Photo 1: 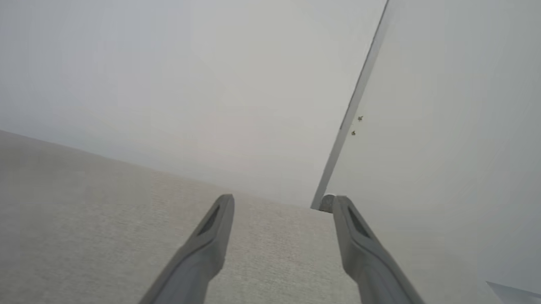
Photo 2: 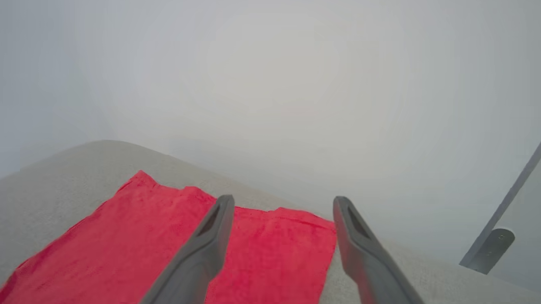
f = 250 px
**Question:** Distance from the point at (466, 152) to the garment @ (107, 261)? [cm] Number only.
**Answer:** 52.2

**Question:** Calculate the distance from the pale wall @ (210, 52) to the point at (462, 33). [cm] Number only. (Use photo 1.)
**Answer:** 49.5

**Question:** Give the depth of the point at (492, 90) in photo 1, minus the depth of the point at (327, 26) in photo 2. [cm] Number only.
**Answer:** 11.0

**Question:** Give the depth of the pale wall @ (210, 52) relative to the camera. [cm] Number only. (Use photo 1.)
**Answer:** 49.3

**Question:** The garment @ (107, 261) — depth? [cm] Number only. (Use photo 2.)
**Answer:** 27.8

